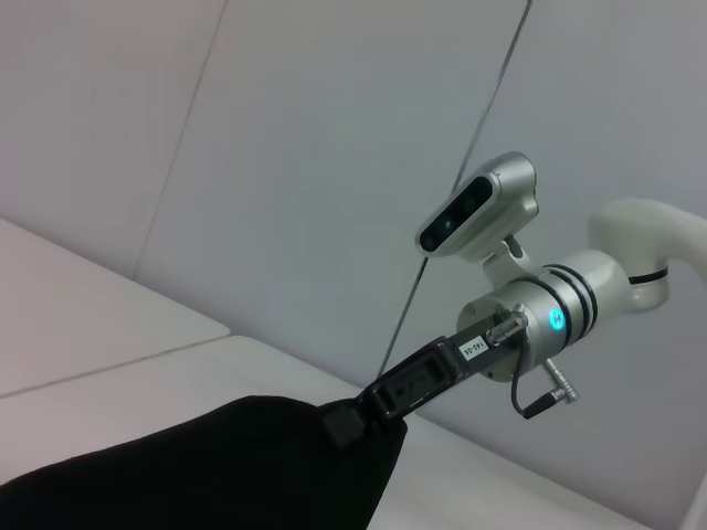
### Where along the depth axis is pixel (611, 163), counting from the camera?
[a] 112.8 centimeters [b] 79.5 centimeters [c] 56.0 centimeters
b

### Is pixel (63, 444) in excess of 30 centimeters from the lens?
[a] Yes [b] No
a

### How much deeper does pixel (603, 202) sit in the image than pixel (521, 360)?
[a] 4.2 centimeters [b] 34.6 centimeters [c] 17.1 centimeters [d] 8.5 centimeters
b

